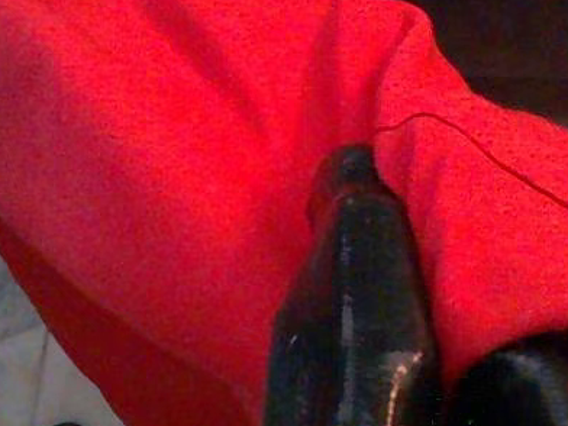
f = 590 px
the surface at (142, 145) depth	4 in.
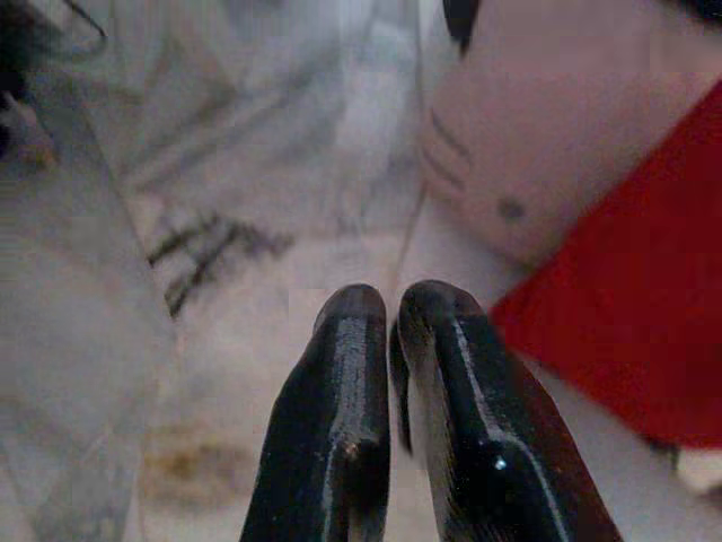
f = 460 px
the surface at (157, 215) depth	26 in.
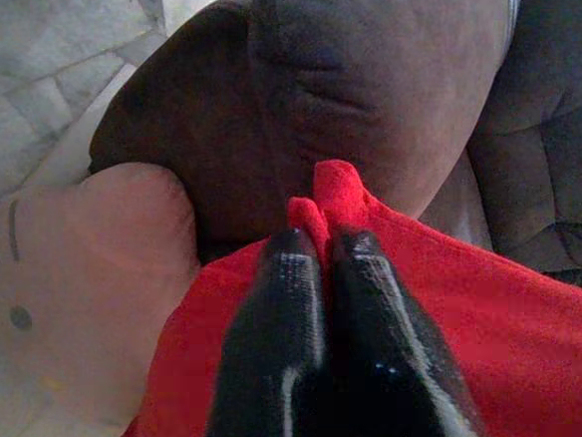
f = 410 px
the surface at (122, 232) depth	16 in.
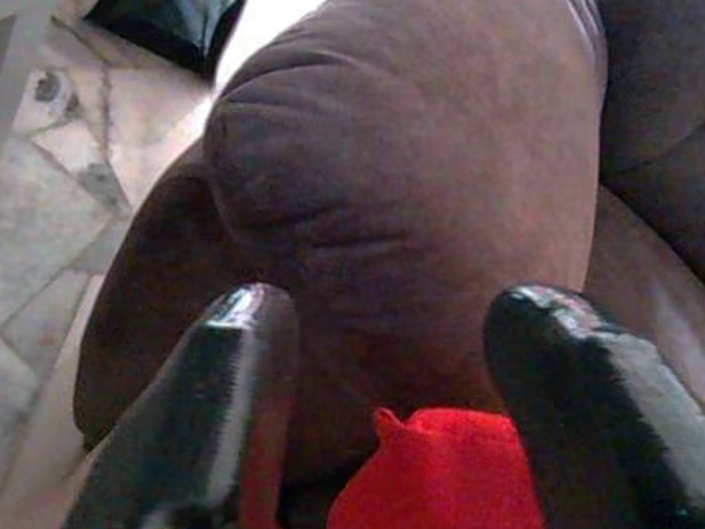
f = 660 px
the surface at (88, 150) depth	34 in.
